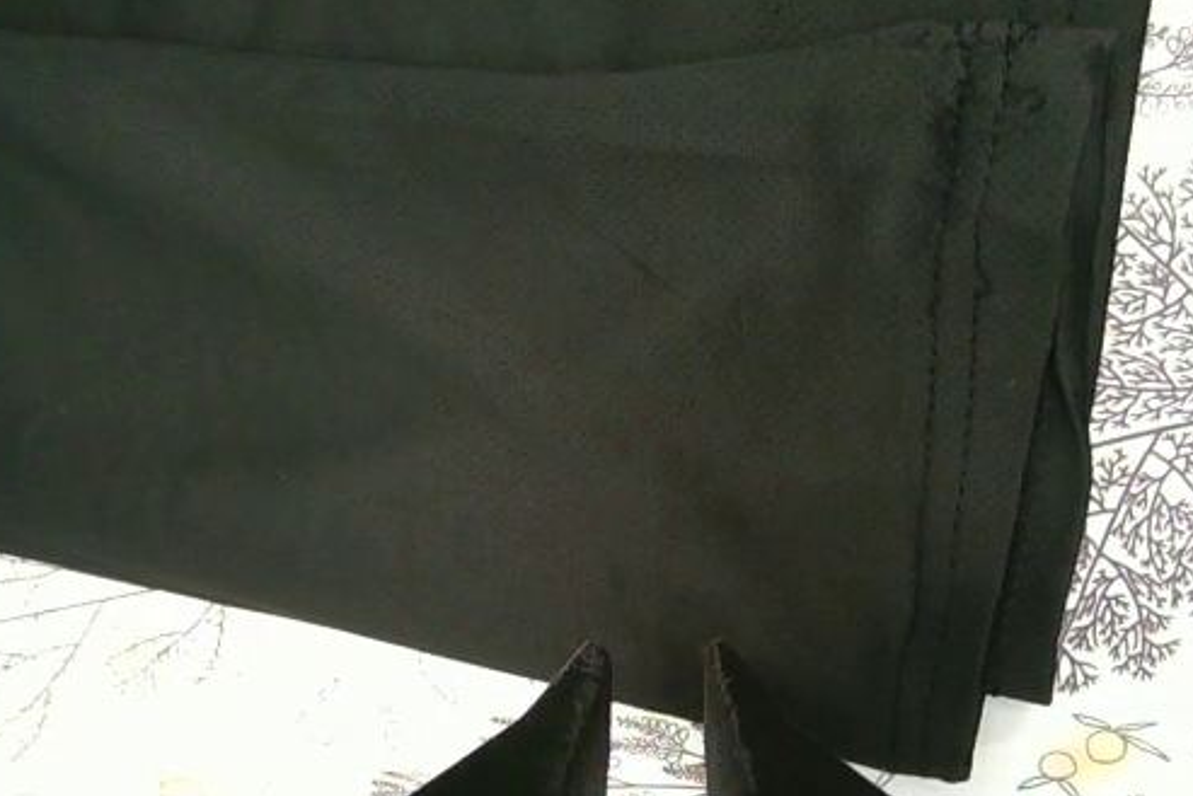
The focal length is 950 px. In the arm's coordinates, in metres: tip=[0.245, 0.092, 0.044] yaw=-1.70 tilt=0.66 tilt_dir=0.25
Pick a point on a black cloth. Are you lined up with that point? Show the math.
Black cloth: at (494, 306)
Where the gripper would land if it went straight down: (705, 597)
Offset right in the picture ≈ -0.041 m
Offset up in the picture ≈ 0.053 m
Picture right, in the arm's axes = (cos(yaw), sin(yaw)) = (cos(-1.70), sin(-1.70)) = (-0.129, -0.992)
Picture up, in the arm's axes = (-sin(yaw), cos(yaw)) = (0.992, -0.129)
Move = offset right × picture right + offset up × picture up = -0.041 × (-0.129, -0.992) + 0.053 × (0.992, -0.129) = (0.058, 0.034) m
New position = tip + move = (0.245, 0.092) + (0.058, 0.034) = (0.303, 0.126) m
Distance to move = √(0.058² + 0.034²) = 0.067 m
Lined up (within 0.02 m)? 0.067 ≥ 0.02, so no
